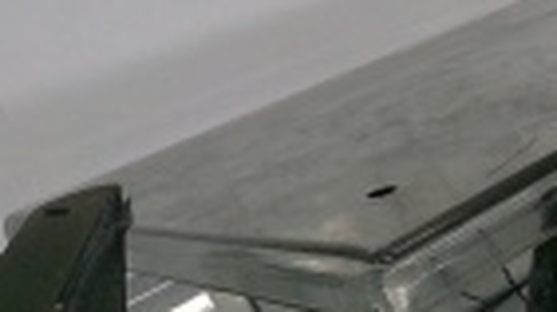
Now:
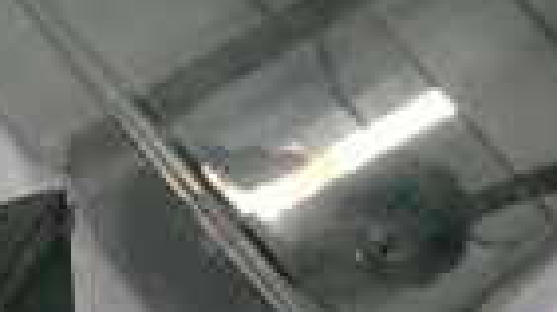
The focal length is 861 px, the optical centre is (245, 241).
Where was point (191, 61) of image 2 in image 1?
out of view
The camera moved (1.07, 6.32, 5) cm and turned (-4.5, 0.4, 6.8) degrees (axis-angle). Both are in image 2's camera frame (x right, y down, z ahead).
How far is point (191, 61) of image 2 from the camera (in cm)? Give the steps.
Match in image 1: out of view, so can't triangulate
Estimated depth ≈ 17.2 cm
